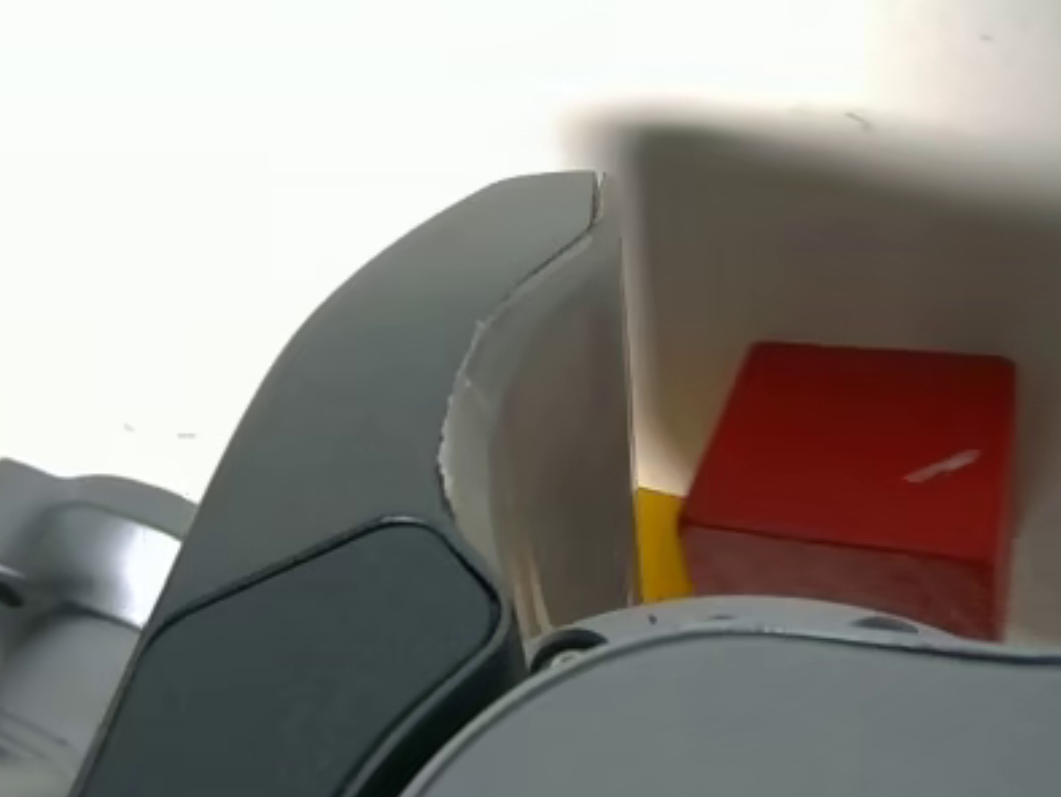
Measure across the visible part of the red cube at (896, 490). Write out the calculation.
Actual span: about 4.1 cm
Edge pixels: (696, 476), (1010, 499)
Span in pixels = sqrt((1010 - 696)^2 + (499 - 476)^2) = 315 px
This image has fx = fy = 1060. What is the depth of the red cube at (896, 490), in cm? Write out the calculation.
Depth = focal length * actual span / span in pixels = 1060 * 4.1 / 315 = 13.8 cm
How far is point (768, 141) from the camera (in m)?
0.148
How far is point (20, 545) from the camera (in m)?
0.265
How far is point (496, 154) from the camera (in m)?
0.167
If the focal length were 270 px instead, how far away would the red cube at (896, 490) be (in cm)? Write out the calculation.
Depth = focal length * actual span / span in pixels = 270 * 4.1 / 315 = 3.5 cm
